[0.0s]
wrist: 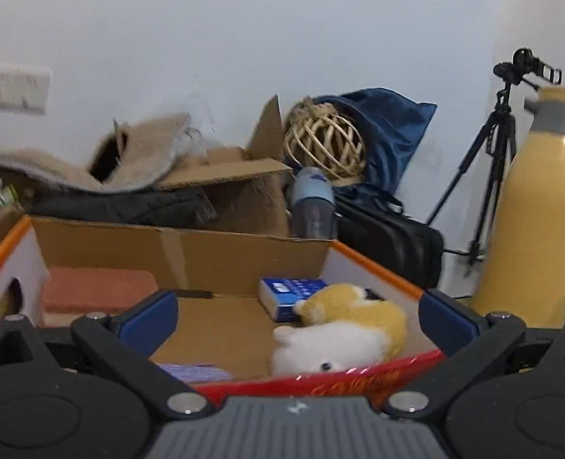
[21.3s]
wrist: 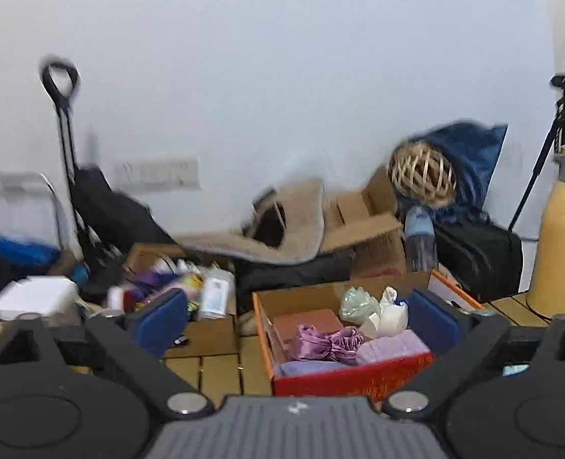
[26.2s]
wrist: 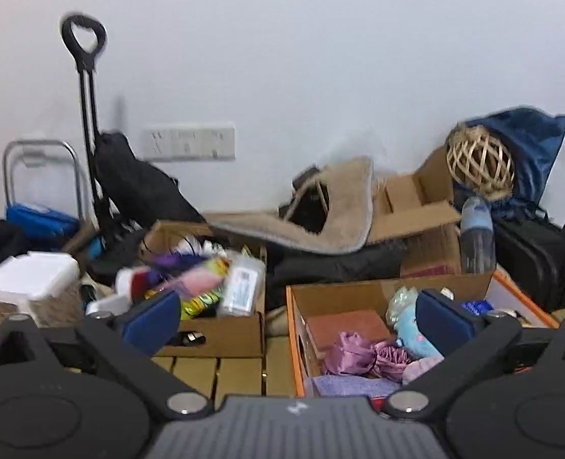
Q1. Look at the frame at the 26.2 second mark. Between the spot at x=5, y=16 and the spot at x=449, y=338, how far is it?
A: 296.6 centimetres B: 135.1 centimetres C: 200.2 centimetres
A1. B: 135.1 centimetres

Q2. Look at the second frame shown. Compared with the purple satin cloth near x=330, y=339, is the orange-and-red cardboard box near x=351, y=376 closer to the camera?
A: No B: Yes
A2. B: Yes

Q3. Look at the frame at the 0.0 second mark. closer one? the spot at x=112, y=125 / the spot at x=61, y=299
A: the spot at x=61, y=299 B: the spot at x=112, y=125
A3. A: the spot at x=61, y=299

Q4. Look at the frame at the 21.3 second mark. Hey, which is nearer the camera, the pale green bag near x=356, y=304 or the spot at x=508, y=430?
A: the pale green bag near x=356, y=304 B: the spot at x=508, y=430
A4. B: the spot at x=508, y=430

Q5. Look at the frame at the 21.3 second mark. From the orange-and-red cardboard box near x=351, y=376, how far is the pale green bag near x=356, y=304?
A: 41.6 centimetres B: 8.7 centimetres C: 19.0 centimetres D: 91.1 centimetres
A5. C: 19.0 centimetres

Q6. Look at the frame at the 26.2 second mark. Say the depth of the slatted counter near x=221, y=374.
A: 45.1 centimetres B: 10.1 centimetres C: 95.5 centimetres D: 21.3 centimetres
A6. A: 45.1 centimetres

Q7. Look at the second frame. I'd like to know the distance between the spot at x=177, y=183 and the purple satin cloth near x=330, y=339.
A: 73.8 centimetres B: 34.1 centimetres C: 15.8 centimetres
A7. A: 73.8 centimetres

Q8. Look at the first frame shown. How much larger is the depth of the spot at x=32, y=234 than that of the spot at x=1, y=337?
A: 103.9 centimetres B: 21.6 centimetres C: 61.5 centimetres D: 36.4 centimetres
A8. B: 21.6 centimetres

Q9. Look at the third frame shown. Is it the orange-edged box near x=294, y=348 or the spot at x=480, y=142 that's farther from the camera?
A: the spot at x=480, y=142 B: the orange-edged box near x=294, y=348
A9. A: the spot at x=480, y=142

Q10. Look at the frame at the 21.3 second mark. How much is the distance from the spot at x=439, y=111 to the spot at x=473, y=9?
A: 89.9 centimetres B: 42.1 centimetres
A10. B: 42.1 centimetres

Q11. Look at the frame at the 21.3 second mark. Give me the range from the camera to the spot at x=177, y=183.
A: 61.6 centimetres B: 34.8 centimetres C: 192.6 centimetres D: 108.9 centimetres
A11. D: 108.9 centimetres

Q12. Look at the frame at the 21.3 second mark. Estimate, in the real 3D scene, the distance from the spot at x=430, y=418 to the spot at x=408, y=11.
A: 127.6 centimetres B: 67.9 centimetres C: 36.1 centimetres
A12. A: 127.6 centimetres

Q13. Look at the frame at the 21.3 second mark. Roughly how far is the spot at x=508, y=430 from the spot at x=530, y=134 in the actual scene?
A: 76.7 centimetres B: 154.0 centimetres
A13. B: 154.0 centimetres

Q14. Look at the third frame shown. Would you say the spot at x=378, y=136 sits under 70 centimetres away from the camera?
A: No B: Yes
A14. A: No

